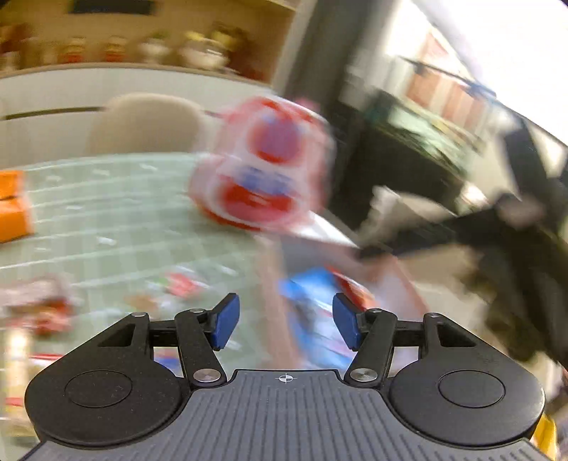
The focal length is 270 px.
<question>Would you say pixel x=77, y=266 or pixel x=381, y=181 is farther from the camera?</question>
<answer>pixel x=381, y=181</answer>
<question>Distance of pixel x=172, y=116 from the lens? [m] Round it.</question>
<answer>0.71</answer>
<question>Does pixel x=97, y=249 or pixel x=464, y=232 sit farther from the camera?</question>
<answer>pixel x=97, y=249</answer>
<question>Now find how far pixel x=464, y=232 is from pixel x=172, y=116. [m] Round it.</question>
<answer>0.81</answer>
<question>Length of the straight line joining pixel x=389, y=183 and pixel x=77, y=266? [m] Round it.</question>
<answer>2.11</answer>
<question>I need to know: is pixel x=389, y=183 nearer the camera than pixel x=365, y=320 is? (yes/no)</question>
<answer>No</answer>
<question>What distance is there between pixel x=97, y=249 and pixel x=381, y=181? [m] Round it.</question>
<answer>2.11</answer>
